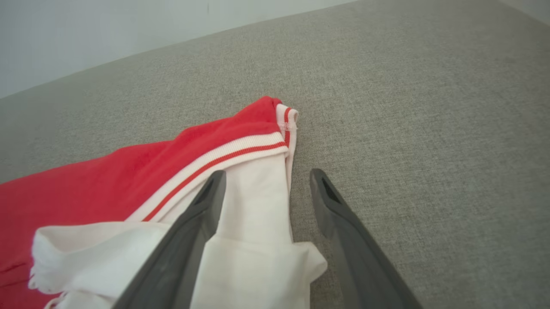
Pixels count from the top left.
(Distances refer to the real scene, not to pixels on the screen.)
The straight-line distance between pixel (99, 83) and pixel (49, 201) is 14.8 centimeters.
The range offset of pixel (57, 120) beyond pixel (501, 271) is 11.1 centimeters.
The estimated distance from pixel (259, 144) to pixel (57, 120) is 21.5 centimeters.
